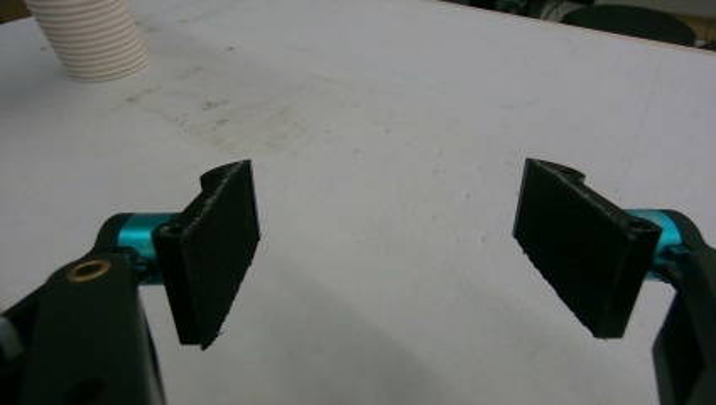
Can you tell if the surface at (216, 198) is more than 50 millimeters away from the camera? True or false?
True
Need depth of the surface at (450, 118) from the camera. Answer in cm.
Around 27.4 centimeters
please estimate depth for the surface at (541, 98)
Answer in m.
Around 0.292 meters
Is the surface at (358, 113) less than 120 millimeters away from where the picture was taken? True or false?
False
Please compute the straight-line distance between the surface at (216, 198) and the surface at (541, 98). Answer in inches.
Around 11.2 inches
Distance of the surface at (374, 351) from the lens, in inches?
Around 6.0 inches
